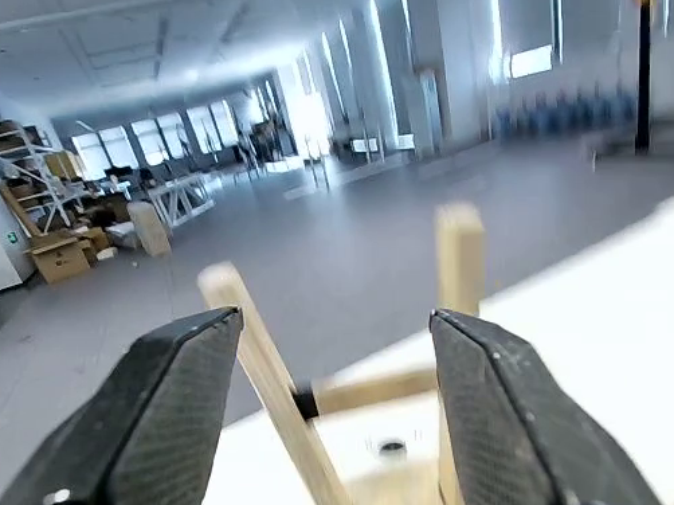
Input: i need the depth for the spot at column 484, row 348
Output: 6.8 cm.
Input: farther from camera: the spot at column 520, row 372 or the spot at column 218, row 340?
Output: The spot at column 218, row 340.
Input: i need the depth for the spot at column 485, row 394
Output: 6.5 cm.
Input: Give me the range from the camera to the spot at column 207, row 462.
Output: 7.5 cm.
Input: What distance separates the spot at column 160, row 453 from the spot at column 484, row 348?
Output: 5.5 cm.
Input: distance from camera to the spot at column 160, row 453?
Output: 5.9 cm.
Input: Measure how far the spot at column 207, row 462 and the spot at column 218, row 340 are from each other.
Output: 2.4 cm.
